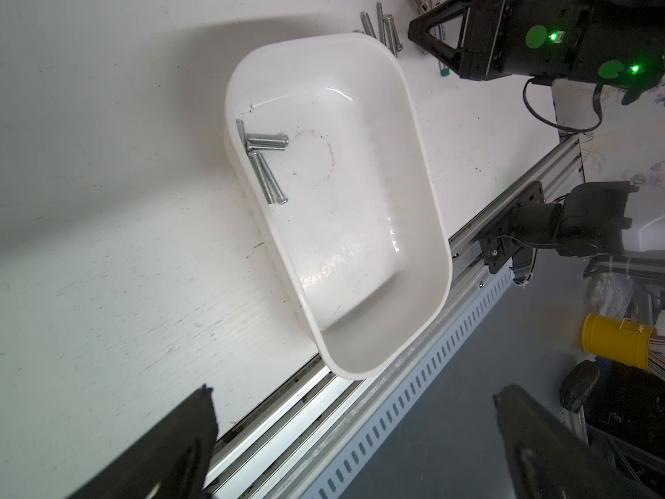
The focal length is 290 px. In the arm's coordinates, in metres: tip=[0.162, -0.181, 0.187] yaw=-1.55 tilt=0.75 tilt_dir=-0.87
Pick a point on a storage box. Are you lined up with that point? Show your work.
Storage box: at (417, 167)
Going straight down, the gripper lands at: (234, 295)
Offset right in the image ≈ 0.155 m
Offset up in the image ≈ 0.107 m
Image right, in the arm's axes = (cos(yaw), sin(yaw)) = (cos(-1.55), sin(-1.55)) = (0.021, -1.000)
Image up, in the arm's axes = (-sin(yaw), cos(yaw)) = (1.000, 0.021)
Move = offset right × image right + offset up × image up = 0.155 × (0.021, -1.000) + 0.107 × (1.000, 0.021) = (0.110, -0.153) m
New position = tip + move = (0.162, -0.181) + (0.110, -0.153) = (0.272, -0.334) m
Distance to move = √(0.110² + (-0.153)²) = 0.188 m
Lined up (within 0.02 m)? 0.188 ≥ 0.02, so no
